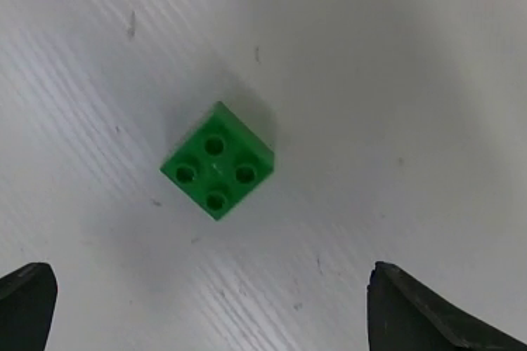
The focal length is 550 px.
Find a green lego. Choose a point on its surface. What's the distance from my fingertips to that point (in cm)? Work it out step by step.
Where the fingertips would meet: at (191, 280), depth ≈ 14.9 cm
Green lego: at (221, 160), depth ≈ 20.5 cm
Ahead = object depth - fingertip depth = 20.5 - 14.9 = 5.6 cm
Right of the fingertips ≈ 0.9 cm
Down from the fingertips ≈ -3.8 cm
Straight-line distance = √(ahead² + right² + down²) = √(5.6² + 0.9² + (-3.8)²) = 6.8 cm
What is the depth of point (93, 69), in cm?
21.5
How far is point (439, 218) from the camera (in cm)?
22.8
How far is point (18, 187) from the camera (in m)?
0.24
